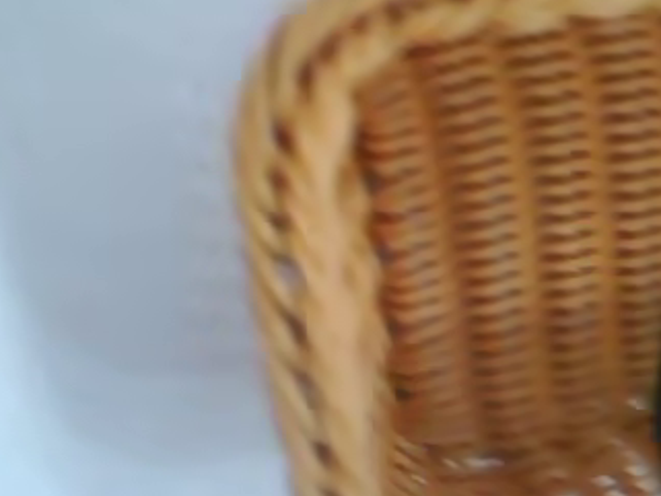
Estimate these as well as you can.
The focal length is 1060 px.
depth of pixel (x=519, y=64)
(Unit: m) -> 0.255m
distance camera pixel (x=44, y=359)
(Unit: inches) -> 11.4in
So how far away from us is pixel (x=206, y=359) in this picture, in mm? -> 298mm
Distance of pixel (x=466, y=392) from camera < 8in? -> no
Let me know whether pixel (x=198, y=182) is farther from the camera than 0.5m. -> no
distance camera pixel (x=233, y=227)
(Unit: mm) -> 285mm
